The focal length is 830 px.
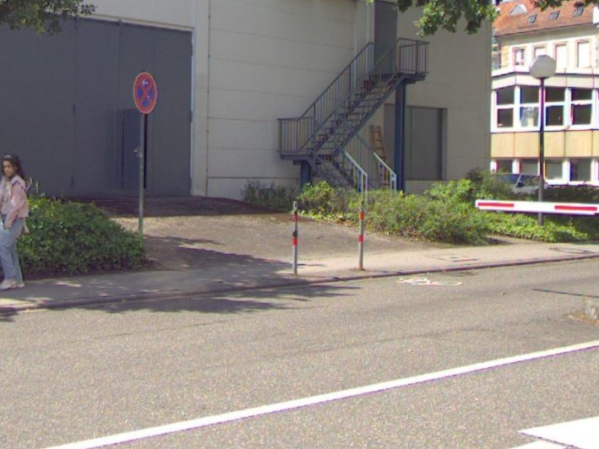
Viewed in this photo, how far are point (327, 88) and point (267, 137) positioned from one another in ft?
9.17

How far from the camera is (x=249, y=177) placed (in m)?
23.0

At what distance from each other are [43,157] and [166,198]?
303cm

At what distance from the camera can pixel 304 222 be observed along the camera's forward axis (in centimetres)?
1742

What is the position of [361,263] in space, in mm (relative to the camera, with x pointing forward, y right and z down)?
(13295, 868, 559)

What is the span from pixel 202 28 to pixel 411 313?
14.0 metres

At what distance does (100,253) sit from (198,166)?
1024 centimetres

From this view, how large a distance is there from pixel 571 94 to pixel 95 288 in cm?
3648

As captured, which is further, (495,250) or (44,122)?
(44,122)

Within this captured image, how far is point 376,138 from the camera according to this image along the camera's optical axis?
26.4m

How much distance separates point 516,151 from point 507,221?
2556 cm

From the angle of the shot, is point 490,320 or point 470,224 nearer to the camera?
point 490,320

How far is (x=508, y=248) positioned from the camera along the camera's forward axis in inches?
652

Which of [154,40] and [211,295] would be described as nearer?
[211,295]

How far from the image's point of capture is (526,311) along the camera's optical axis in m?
9.63

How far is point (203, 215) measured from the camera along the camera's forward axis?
1700 centimetres

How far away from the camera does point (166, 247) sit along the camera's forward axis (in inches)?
527

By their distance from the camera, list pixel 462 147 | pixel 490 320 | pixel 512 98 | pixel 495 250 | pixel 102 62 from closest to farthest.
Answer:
1. pixel 490 320
2. pixel 495 250
3. pixel 102 62
4. pixel 462 147
5. pixel 512 98

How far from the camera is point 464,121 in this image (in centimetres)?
2978

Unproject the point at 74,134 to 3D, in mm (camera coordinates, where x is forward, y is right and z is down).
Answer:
(19076, -5258, -2015)

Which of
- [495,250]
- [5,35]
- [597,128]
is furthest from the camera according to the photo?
[597,128]

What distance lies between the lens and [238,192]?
22.8m

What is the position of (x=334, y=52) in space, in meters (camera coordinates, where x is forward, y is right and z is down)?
(25.36, 0.98, -4.91)
